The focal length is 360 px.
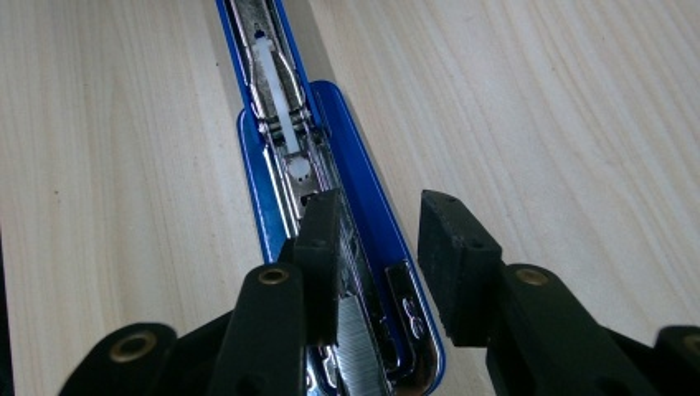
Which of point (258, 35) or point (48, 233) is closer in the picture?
point (258, 35)

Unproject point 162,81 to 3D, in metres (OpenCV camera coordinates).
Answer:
(-0.092, -0.057, 0.175)

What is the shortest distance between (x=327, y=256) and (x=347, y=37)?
132 millimetres

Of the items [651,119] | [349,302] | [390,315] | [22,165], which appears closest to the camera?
[349,302]

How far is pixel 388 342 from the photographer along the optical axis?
0.413 ft

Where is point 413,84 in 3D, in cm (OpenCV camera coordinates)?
(2.9, -5.1, 16.3)

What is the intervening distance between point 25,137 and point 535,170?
24.1 centimetres

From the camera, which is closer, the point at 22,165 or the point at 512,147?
the point at 512,147

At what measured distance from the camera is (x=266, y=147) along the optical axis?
0.140 meters

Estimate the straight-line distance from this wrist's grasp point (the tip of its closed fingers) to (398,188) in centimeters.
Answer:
4.4

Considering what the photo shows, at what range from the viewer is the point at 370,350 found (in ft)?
0.383

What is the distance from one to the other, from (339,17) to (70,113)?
0.141m

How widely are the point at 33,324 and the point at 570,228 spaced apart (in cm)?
23.3

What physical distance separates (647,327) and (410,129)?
119 mm

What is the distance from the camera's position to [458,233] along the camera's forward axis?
7.7cm

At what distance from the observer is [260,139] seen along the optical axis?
5.55 inches

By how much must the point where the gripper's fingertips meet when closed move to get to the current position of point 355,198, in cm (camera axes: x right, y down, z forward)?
(-0.6, -0.6, 3.2)

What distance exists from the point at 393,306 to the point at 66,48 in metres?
0.207

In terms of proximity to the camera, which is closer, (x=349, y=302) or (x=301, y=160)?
(x=349, y=302)

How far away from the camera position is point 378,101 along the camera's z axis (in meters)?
0.163

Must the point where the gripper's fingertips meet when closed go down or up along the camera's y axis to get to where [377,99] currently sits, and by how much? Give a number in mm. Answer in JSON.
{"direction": "up", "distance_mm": 51}

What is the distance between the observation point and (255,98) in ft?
0.445

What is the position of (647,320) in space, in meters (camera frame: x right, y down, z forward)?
(0.113, 0.047, 0.135)

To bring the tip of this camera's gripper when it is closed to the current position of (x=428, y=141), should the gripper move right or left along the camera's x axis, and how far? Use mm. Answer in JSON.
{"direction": "right", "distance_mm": 26}

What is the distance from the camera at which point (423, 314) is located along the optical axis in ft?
0.420

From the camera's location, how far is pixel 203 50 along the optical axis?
0.580 ft

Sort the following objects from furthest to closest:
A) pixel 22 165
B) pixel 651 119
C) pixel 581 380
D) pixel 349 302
pixel 22 165
pixel 651 119
pixel 349 302
pixel 581 380
